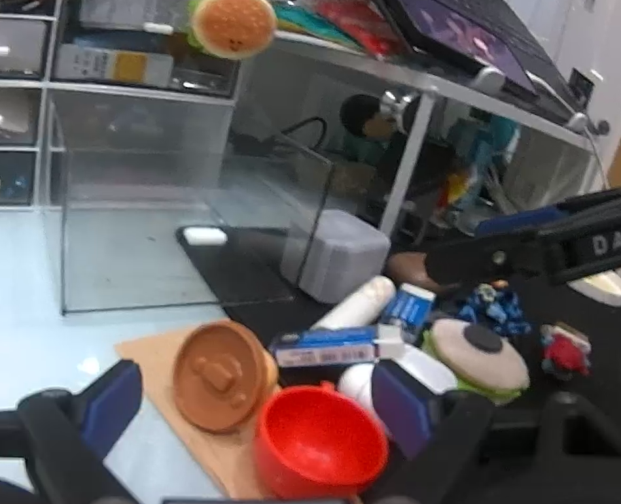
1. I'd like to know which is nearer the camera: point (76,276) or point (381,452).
Point (381,452).
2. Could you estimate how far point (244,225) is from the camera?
24.9 cm.
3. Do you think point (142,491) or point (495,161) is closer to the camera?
Point (142,491).
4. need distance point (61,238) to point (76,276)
2.2 cm.
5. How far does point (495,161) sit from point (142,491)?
63.4 cm.
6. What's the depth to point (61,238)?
19.8 cm.
